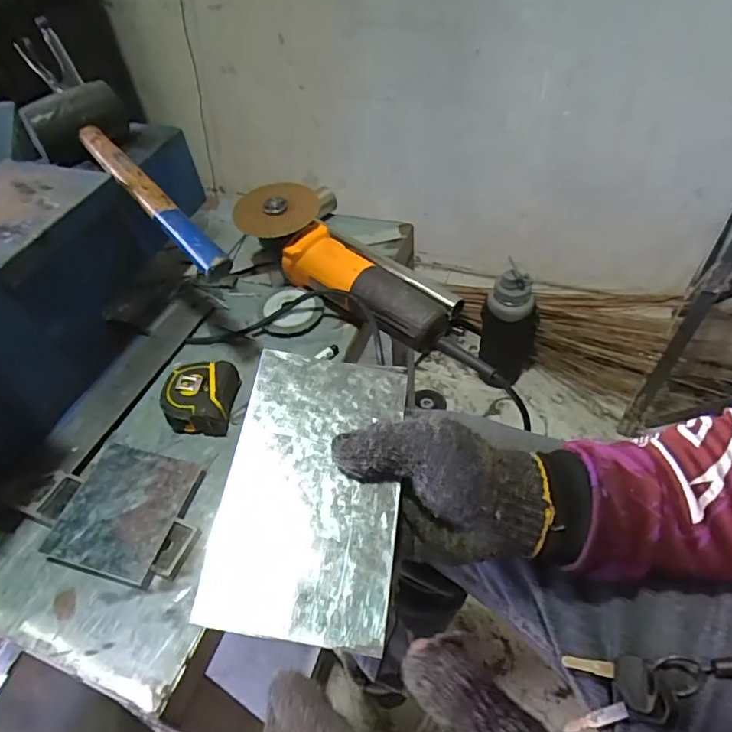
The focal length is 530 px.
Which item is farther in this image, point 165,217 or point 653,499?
point 165,217

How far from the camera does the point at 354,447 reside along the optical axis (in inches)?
12.18

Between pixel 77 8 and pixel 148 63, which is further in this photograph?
pixel 148 63

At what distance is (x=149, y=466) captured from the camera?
0.48m

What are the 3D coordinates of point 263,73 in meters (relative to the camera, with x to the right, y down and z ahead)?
(-0.250, -0.712, 1.265)

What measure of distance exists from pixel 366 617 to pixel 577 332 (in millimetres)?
978

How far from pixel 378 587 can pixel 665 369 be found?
83.2 centimetres

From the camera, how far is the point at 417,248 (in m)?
1.49

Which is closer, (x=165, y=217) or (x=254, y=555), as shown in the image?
(x=254, y=555)

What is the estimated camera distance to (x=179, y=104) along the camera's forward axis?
1.36 meters

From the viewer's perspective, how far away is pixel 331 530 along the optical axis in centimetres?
30.4

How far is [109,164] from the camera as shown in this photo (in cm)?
52.5

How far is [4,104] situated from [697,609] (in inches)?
39.95

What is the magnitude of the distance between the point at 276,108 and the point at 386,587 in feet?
4.33

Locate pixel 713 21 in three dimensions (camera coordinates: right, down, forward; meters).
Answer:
(0.515, -0.513, 0.794)

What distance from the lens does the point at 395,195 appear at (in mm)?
1431

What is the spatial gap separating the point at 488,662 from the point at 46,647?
0.67 metres

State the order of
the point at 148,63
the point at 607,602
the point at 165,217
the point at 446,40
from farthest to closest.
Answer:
the point at 148,63
the point at 446,40
the point at 165,217
the point at 607,602

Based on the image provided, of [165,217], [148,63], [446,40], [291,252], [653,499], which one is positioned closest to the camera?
[653,499]

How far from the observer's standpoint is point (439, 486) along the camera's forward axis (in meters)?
0.30

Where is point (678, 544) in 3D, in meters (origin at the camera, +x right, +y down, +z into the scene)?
(0.188, 0.107, 0.331)

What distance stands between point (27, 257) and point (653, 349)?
3.386 feet

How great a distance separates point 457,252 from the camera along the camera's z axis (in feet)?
4.76
